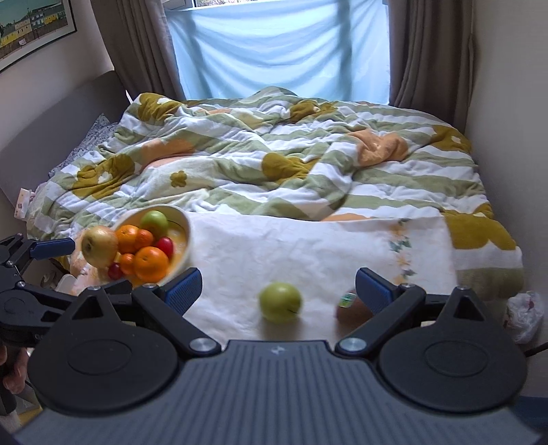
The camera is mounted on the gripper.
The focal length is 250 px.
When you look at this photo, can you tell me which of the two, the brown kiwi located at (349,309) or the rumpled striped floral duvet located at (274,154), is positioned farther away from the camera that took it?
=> The rumpled striped floral duvet is deeper.
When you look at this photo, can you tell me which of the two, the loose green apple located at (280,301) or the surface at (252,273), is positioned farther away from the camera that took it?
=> The surface at (252,273) is deeper.
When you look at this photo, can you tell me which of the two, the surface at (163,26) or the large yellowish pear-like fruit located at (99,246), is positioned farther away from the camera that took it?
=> The surface at (163,26) is deeper.
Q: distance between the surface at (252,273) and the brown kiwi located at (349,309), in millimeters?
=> My estimate is 150 millimeters.
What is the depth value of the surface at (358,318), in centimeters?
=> That's 27 centimeters.
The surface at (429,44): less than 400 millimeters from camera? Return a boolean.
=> false
